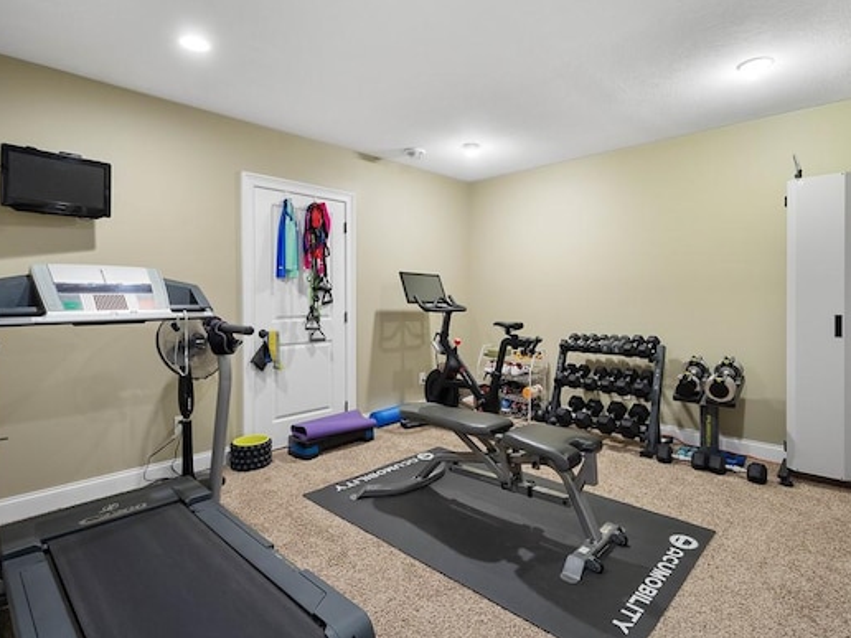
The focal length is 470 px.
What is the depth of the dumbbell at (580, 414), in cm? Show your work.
Edges: (576, 394), (584, 429)
Actual size ≈ 31.4 cm
Size in pixels = √((584 - 576)² + (429 - 394)²) = 36 px
Depth = focal length · actual size / size in pixels = 470 · 31.4 / 36 = 409.9 cm
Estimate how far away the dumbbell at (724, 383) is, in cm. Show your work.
Edges: (725, 356), (725, 405)
Actual size ≈ 37.2 cm
Size in pixels = 405 - 356 = 49 px
Depth = focal length · actual size / size in pixels = 470 · 37.2 / 49 = 356.8 cm
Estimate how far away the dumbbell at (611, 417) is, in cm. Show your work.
Edges: (620, 401), (602, 433)
Actual size ≈ 30.9 cm
Size in pixels = √((620 - 602)² + (433 - 401)²) = 37 px
Depth = focal length · actual size / size in pixels = 470 · 30.9 / 37 = 392.5 cm
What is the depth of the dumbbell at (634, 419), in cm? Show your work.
Edges: (634, 403), (634, 439)
Actual size ≈ 30.1 cm
Size in pixels = 439 - 403 = 36 px
Depth = focal length · actual size / size in pixels = 470 · 30.1 / 36 = 393.0 cm
